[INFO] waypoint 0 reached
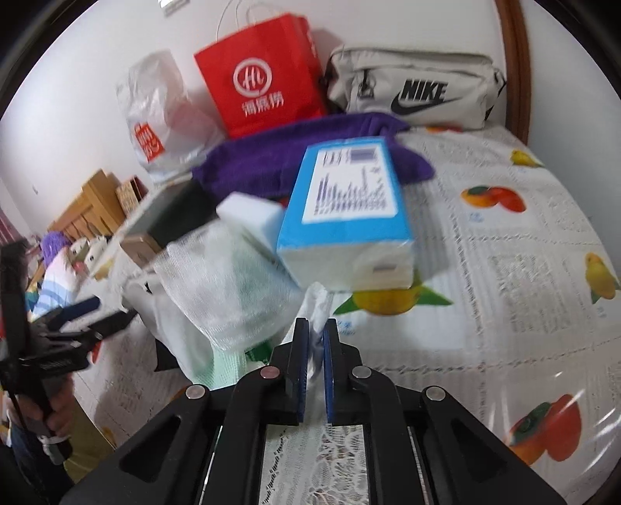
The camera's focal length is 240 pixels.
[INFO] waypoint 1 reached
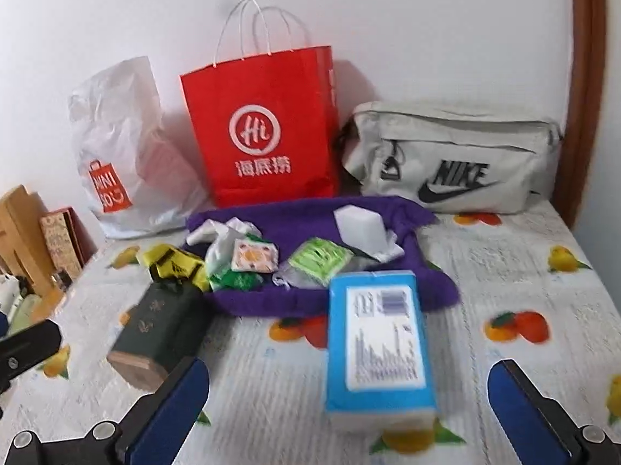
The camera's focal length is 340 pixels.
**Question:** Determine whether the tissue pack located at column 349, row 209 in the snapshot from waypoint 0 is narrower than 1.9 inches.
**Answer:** Nope

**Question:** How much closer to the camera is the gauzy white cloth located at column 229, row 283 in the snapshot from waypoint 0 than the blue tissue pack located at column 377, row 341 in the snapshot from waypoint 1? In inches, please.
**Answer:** 4.9 inches

